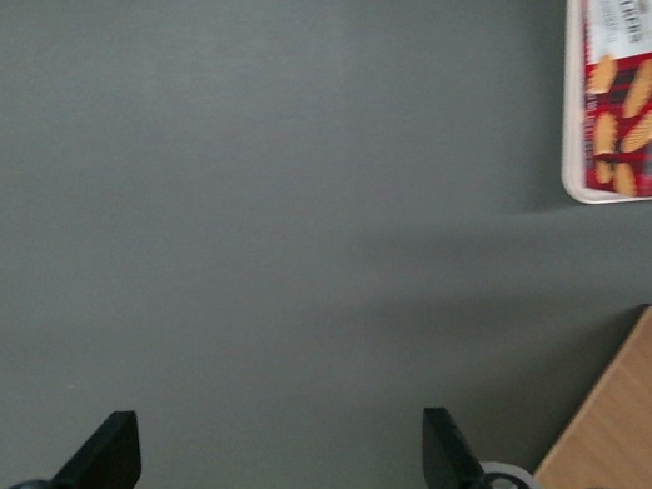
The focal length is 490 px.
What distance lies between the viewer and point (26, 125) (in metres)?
0.54

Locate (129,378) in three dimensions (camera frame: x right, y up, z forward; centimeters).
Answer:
(-25.3, -17.3, 61.2)

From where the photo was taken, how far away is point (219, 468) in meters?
0.64

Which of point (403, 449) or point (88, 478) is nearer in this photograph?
point (88, 478)

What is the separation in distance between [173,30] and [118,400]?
0.46 metres

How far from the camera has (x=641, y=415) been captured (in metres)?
0.49

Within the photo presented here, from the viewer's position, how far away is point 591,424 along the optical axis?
21.58 inches

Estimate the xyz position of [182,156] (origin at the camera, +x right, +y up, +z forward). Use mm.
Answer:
(-160, 97, 539)

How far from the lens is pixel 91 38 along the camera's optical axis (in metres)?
0.51

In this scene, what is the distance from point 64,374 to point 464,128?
22.69 inches

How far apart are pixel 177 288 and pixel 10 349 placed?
0.25 meters

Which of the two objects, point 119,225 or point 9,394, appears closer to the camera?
point 119,225

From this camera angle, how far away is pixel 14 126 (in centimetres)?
54.0

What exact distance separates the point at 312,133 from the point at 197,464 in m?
0.46

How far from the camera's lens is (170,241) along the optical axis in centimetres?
56.4

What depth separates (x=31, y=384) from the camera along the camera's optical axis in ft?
2.04

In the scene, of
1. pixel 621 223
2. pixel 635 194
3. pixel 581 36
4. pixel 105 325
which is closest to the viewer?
pixel 635 194

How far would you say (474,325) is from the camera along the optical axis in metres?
0.57

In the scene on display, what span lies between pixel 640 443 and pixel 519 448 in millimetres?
154

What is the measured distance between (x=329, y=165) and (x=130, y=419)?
1.362 feet

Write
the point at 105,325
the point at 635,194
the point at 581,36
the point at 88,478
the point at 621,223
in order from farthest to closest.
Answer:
the point at 105,325 > the point at 621,223 > the point at 581,36 > the point at 635,194 > the point at 88,478

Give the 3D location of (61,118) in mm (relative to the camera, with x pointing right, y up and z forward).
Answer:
(-295, 141, 535)

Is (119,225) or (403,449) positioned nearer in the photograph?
(119,225)
